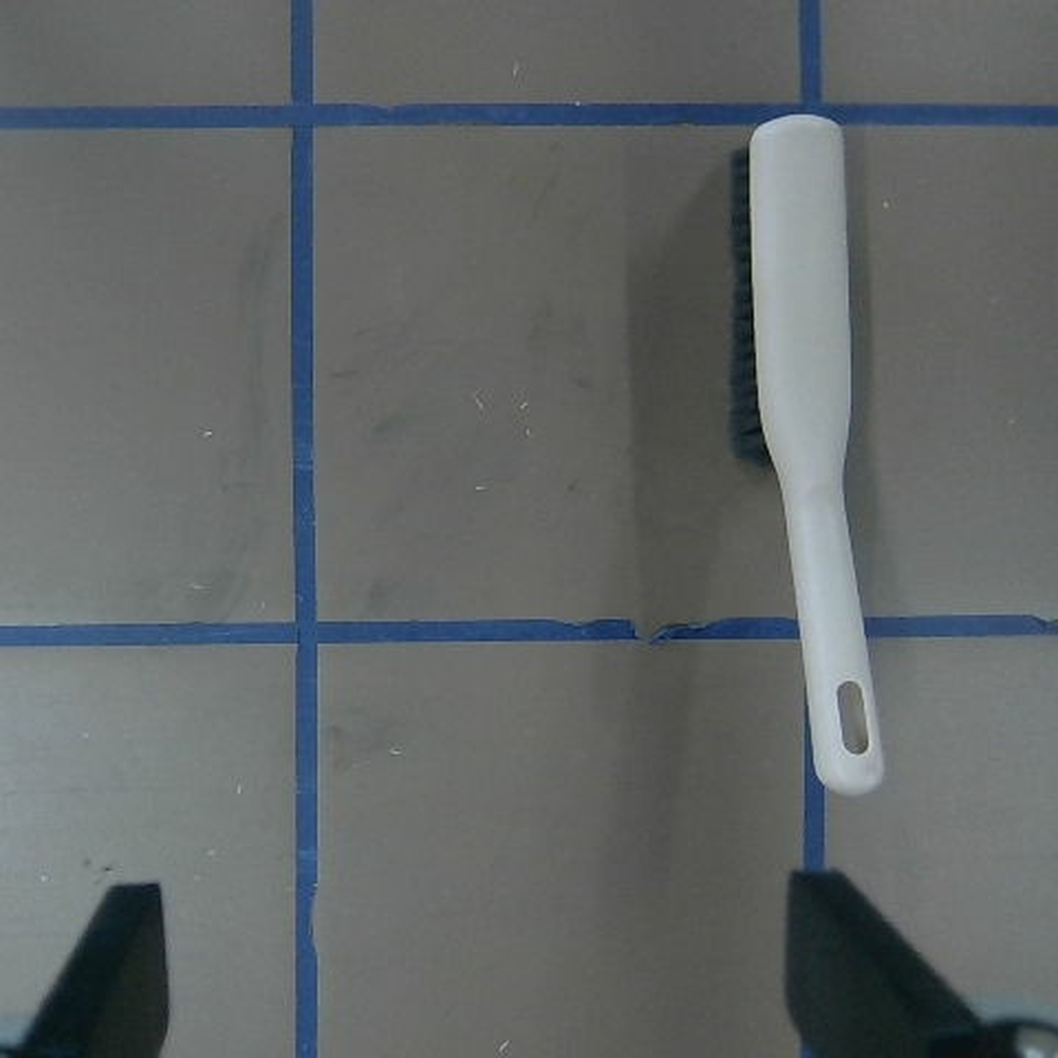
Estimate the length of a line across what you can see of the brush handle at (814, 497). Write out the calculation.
Actual size ≈ 26.8 cm
Endpoints: (790, 118), (834, 789)
Size in pixels = sqrt((834 - 790)^2 + (789 - 118)^2) = 672 px
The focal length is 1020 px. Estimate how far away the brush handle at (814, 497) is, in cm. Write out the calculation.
Distance = focal length * actual size / size in pixels = 1020 * 26.8 / 672 = 40.7 cm
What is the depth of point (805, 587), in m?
0.41
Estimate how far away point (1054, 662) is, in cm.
47.9
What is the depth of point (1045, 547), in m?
0.48
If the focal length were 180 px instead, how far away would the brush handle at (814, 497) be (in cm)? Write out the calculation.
Distance = focal length * actual size / size in pixels = 180 * 26.8 / 672 = 7.2 cm
